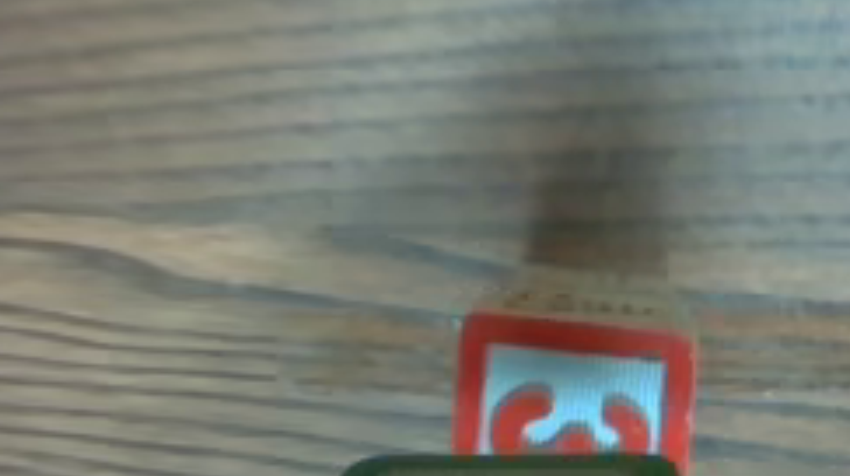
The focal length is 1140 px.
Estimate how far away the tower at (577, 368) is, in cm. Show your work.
Actual size ≈ 3.0 cm
Edge pixels: (458, 355), (694, 381)
Apparent size = √((694 − 458)² + (381 − 355)²) = 237 px
Distance from the camera = focal length × actual size ÷ apparent size = 1140 × 3.0 ÷ 237 = 14.4 cm
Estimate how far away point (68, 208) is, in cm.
24.0
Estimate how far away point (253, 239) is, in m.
0.237
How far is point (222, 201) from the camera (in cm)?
23.7
